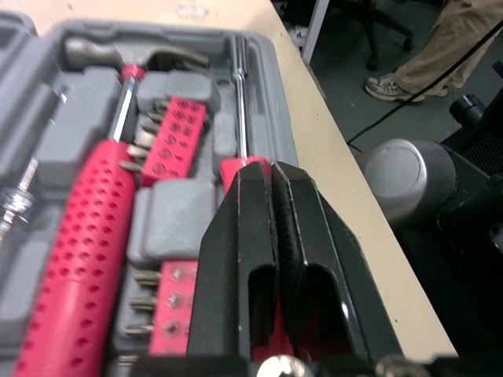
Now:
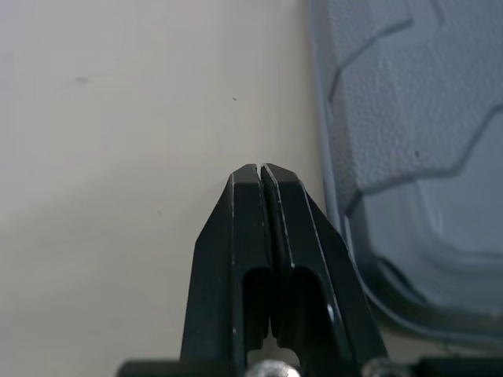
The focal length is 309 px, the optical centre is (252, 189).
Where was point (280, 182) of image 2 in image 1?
on the gripper
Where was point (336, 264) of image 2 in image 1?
on the gripper
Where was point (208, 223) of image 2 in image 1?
on the gripper
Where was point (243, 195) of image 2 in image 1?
on the gripper
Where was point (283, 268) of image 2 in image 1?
on the gripper
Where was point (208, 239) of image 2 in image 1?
on the gripper
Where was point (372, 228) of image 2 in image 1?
out of view
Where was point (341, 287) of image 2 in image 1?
on the gripper
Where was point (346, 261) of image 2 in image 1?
on the gripper
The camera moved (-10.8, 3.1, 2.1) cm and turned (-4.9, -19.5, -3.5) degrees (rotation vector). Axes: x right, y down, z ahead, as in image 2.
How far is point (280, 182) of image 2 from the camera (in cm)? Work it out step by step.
In image 1: it moves with the camera, so can't triangulate
Depth ≈ 7.4 cm
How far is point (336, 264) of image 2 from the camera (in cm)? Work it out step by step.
In image 1: it moves with the camera, so can't triangulate
Depth ≈ 6.0 cm
